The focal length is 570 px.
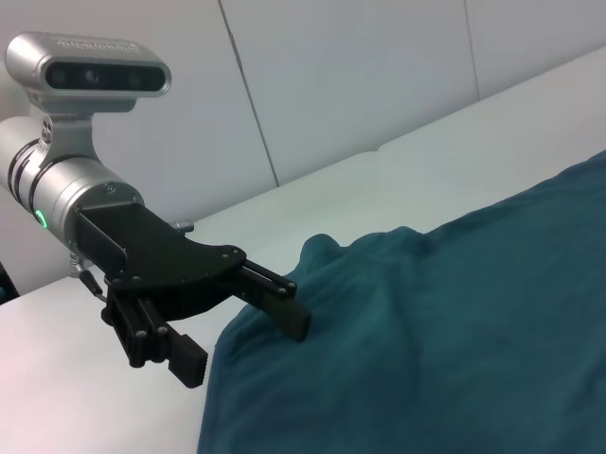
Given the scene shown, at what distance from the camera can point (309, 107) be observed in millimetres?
881

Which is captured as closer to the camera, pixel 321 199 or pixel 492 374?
pixel 492 374

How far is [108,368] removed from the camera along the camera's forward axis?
21.65 inches

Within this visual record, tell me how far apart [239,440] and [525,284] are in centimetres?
25.6

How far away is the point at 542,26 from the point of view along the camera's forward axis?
98.8cm

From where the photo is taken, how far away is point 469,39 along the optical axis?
0.944m

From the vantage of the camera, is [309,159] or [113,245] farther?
[309,159]

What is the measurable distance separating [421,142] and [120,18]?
1.494 feet

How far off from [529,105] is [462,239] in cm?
41.6

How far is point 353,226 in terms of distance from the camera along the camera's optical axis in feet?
2.222

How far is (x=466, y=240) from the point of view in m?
0.558

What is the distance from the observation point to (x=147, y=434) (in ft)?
1.464

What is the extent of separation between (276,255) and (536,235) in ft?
0.924

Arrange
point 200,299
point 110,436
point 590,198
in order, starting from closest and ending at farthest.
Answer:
point 200,299, point 110,436, point 590,198

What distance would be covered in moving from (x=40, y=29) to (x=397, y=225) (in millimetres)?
503

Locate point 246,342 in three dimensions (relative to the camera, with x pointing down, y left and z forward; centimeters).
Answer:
(9.7, 5.3, 49.3)

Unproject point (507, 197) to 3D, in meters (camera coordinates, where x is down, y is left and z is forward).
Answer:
(-0.035, -0.217, 0.631)

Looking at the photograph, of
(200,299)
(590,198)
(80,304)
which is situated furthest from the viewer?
(80,304)

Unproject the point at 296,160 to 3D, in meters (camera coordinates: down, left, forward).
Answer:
(-0.109, 0.018, 0.902)

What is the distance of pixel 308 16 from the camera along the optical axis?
834 mm

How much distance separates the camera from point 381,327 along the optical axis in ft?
1.534

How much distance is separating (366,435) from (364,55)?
25.70 inches
